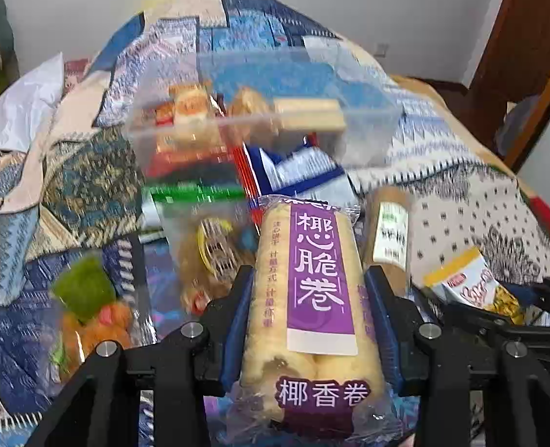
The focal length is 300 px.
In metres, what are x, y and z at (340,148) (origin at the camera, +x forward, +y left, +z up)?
(0.283, -0.064, 0.074)

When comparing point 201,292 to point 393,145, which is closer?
point 201,292

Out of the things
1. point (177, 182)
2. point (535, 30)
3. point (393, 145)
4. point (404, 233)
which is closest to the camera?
point (404, 233)

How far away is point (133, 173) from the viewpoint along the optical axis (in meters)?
0.285

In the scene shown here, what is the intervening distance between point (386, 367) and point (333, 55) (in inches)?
15.27

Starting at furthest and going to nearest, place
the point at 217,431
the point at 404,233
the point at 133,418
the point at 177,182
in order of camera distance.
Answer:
the point at 177,182 > the point at 404,233 > the point at 217,431 > the point at 133,418

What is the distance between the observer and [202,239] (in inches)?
7.17

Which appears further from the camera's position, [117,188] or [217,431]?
[117,188]

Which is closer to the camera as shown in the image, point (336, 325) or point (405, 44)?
point (336, 325)

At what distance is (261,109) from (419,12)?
178.0cm

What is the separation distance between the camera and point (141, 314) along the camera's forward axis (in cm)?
19.7

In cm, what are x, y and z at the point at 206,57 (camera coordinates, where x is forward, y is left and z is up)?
(31.5, 8.9, 19.6)

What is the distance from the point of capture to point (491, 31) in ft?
4.429

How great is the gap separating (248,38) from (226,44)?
0.171 feet

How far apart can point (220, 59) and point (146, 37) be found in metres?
0.299

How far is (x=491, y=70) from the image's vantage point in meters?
1.483

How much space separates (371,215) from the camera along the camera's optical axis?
23.0 cm

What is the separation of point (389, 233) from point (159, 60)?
12.53 inches

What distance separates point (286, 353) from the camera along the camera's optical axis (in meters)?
0.079

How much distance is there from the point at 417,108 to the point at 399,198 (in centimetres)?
24.0

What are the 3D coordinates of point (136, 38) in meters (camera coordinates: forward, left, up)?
(0.477, 0.297, 0.363)

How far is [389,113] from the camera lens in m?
0.253

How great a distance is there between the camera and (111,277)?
218mm
